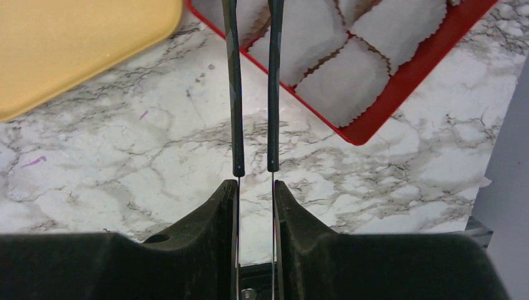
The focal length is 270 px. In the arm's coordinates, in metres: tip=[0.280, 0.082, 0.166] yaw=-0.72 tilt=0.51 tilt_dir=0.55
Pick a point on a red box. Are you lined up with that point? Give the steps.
Red box: at (465, 14)
Going straight down, the gripper lands at: (238, 115)
Error right in the picture ~ 0.208 m
Error up in the picture ~ 0.095 m
Picture right, in the arm's axes = (cos(yaw), sin(yaw)) = (cos(-0.72), sin(-0.72)) = (0.752, -0.659)
Picture up, in the arm's axes = (-sin(yaw), cos(yaw)) = (0.659, 0.752)
Move = error right * picture right + error up * picture up = 0.208 * (0.752, -0.659) + 0.095 * (0.659, 0.752) = (0.219, -0.066) m
New position = tip + move = (0.280, 0.082) + (0.219, -0.066) = (0.499, 0.016) m
Length of the move = sqrt(0.219**2 + (-0.066)**2) = 0.229 m
Lined up (within 0.02 m)? 0.229 >= 0.02, so no
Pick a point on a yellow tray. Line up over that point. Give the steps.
Yellow tray: at (67, 37)
Going straight down, the gripper lands at: (238, 115)
Error right in the picture ~ -0.144 m
Error up in the picture ~ 0.080 m
Picture right, in the arm's axes = (cos(yaw), sin(yaw)) = (cos(-0.72), sin(-0.72)) = (0.752, -0.659)
Picture up, in the arm's axes = (-sin(yaw), cos(yaw)) = (0.659, 0.752)
Move = error right * picture right + error up * picture up = -0.144 * (0.752, -0.659) + 0.080 * (0.659, 0.752) = (-0.056, 0.155) m
New position = tip + move = (0.280, 0.082) + (-0.056, 0.155) = (0.224, 0.237) m
Length of the move = sqrt((-0.056)**2 + 0.155**2) = 0.165 m
Lined up already (within 0.02 m)? 0.165 >= 0.02, so no
